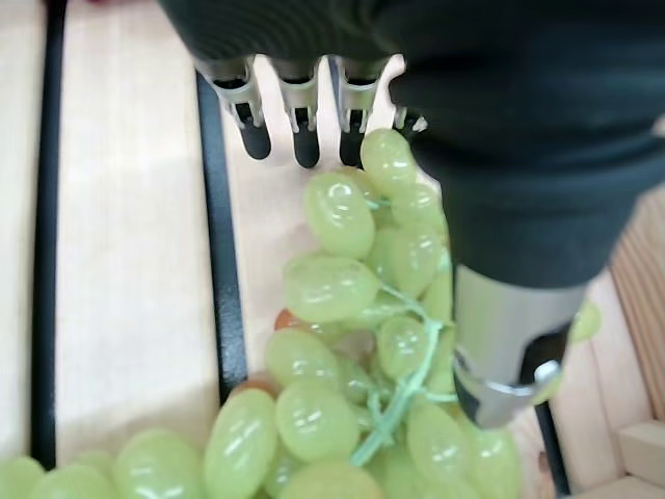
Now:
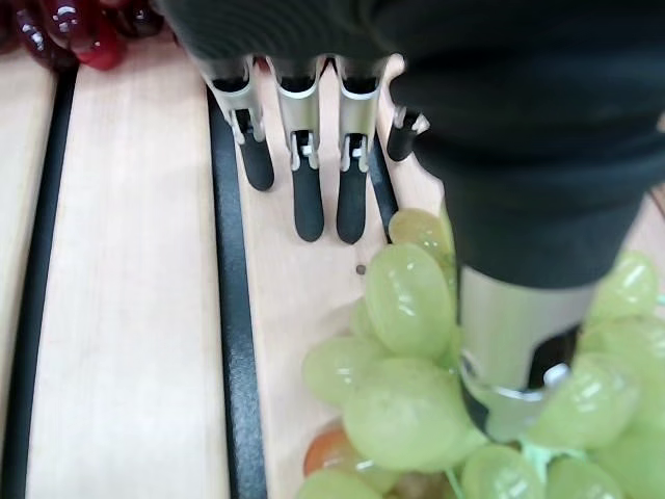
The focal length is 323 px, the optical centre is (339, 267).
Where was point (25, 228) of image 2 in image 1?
[32, 148]
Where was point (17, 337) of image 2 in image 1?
[34, 241]
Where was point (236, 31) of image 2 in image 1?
on the gripper
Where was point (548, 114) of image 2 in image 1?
on the gripper
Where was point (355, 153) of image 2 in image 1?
moved
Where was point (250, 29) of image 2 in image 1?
on the gripper
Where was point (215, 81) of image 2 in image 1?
on the gripper
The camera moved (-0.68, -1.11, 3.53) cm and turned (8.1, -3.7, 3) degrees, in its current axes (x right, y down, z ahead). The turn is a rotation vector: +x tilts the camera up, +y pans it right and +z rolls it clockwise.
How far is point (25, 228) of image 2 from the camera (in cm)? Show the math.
Same point in image 1: (32, 148)
Lens distortion: small
Corrected for the turn = (32, 148) rotated by (-8.1, 3.7, -3) degrees = (75, 217)
Parallax in x = 75 − 25 = 50 px
Pixels from centre = 75 − 339 = -264 px
Depth = (focal length × move right − pixels from centre × move ahead) ÷ parallax = (323 × (-0.68) − (-264) × 3.53) ÷ 50 = (-219.64 − (-931.92)) ÷ 50 = 712.28 ÷ 50 = 14.2 cm
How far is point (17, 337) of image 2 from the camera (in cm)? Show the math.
Same point in image 1: (34, 241)
Lens distortion: small
Corrected for the turn = (34, 241) rotated by (-8.1, 3.7, -3) degrees = (71, 302)
Parallax in x = 71 − 17 = 54 px
Pixels from centre = 71 − 339 = -268 px
Depth = (focal length × move right − pixels from centre × move ahead) ÷ parallax = (323 × (-0.68) − (-268) × 3.53) ÷ 54 = (-219.64 − (-946.04)) ÷ 54 = 726.4 ÷ 54 = 13.5 cm
